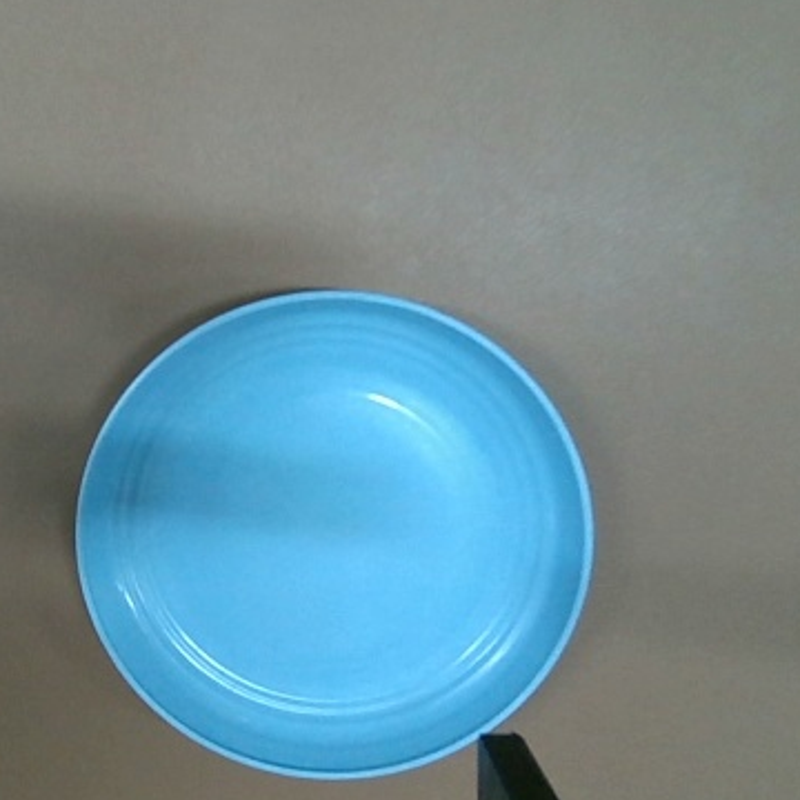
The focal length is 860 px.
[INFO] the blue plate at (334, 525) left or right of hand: Right
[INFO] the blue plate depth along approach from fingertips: 18.4cm
